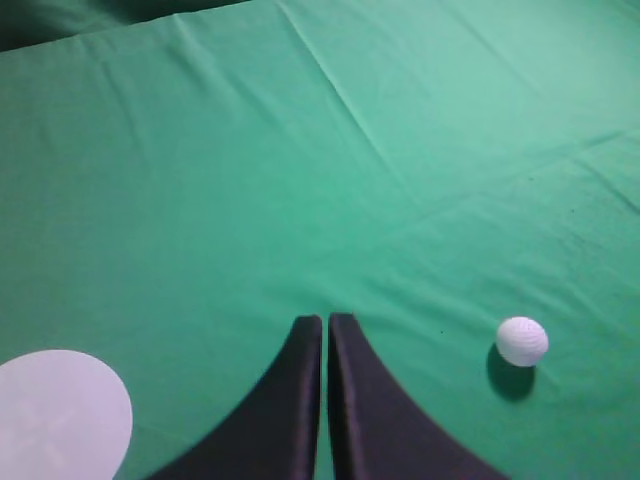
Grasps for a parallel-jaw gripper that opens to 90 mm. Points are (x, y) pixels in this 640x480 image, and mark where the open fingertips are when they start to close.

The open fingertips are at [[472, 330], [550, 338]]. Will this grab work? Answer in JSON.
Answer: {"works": true}

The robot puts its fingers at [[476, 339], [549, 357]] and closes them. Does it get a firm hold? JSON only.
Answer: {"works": true}

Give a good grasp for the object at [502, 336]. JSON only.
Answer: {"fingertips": [[489, 316], [538, 380]]}

